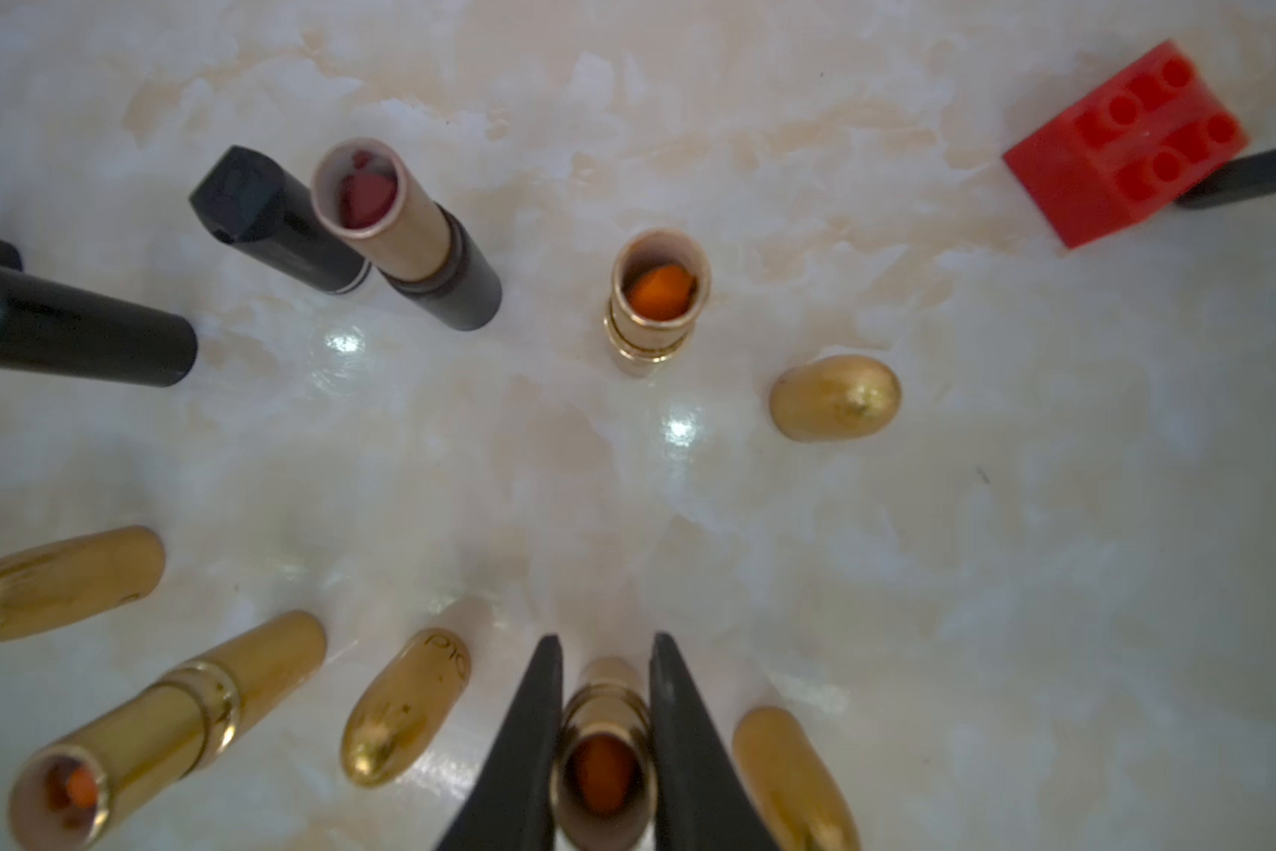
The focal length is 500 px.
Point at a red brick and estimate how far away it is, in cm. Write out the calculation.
Location: (1124, 145)
Edge pixels: (1088, 94), (1166, 205)
Apparent size = √((1166 − 1088)² + (205 − 94)²) = 136 px
Physical size ≈ 3.2 cm
Depth = focal length × physical size / apparent size = 500 × 3.2 / 136 = 11.8 cm
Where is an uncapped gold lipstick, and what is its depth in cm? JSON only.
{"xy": [603, 763], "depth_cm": 7.3}
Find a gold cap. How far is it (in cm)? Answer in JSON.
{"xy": [835, 397], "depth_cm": 10.6}
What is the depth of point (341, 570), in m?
0.137
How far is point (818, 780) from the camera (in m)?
0.107
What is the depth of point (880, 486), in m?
0.137
